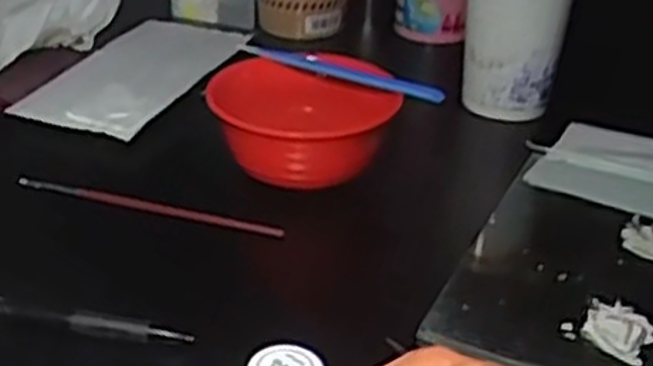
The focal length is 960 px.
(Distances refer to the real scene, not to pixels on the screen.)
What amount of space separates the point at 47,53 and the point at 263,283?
23.8 centimetres

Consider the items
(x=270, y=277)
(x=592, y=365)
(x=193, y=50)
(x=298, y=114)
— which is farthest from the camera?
(x=193, y=50)

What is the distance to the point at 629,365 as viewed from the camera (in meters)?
0.428

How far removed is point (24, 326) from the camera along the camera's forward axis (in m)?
0.433

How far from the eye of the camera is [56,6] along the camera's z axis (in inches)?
26.57

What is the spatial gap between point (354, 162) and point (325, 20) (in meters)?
0.261

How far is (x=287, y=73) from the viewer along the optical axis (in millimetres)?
582

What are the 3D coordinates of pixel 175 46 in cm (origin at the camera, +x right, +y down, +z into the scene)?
(-11.6, -10.5, 72.6)

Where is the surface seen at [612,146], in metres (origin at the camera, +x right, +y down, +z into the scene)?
(0.172, -0.022, 0.598)

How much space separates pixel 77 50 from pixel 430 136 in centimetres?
27.1

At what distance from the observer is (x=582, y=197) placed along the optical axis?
0.556m

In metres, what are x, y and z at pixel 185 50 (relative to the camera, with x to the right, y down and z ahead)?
(-0.106, -0.100, 0.717)

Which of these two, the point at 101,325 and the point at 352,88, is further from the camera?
the point at 352,88

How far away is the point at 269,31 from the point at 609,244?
13.86 inches

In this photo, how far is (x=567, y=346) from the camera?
433 mm

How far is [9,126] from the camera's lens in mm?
606

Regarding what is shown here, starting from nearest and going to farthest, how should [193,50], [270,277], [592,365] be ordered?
[592,365], [270,277], [193,50]

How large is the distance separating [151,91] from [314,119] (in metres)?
0.136

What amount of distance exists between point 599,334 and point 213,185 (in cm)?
26.8

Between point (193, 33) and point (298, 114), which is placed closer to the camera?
point (298, 114)

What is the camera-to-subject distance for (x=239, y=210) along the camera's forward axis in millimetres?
633

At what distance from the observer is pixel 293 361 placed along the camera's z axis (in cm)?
41.1

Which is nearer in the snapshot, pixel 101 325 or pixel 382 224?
pixel 101 325
